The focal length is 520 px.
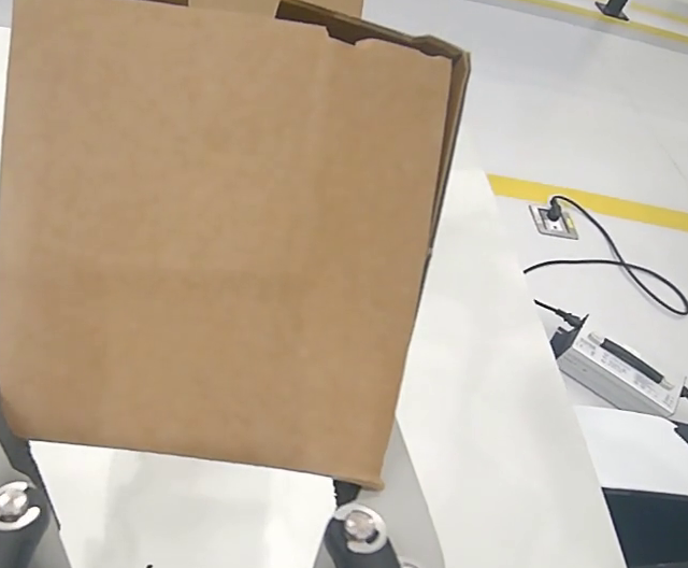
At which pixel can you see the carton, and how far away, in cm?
(212,245), 9.5 cm

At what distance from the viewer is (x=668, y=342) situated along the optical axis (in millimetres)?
1502

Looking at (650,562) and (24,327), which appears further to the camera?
(650,562)

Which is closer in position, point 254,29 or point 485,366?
point 254,29

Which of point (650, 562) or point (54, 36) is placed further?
point (650, 562)

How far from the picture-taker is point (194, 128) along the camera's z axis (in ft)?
0.310

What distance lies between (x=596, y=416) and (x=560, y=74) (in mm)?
2014

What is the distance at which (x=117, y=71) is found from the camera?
0.091 m

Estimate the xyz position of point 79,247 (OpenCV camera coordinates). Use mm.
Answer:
(-48, -8, 90)

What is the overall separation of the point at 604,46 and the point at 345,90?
10.180ft

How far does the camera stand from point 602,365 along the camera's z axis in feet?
4.143

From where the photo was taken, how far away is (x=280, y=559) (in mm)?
243

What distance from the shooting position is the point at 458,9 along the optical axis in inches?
106.25

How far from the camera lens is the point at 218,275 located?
0.095m

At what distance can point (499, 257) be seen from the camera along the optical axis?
492 mm

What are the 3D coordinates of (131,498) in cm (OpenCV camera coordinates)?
(-10.5, 10.8, 23.6)

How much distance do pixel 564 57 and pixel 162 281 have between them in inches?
110.91
